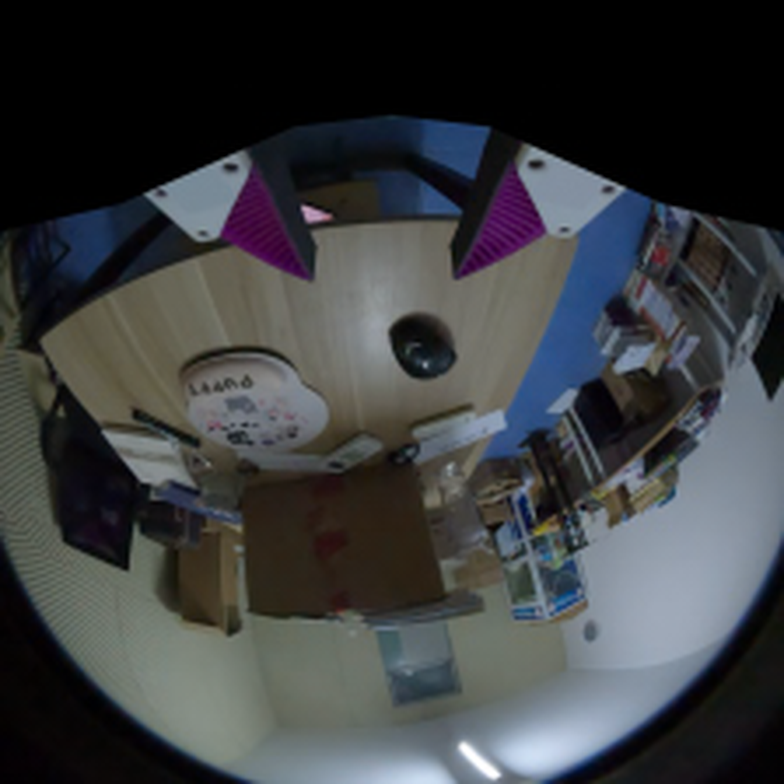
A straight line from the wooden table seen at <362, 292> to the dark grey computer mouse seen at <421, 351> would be 99 millimetres long.
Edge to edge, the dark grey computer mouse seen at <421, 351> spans 59 millimetres.
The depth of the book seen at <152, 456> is 458 millimetres.
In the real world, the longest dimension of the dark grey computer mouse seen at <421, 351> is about 89 millimetres.
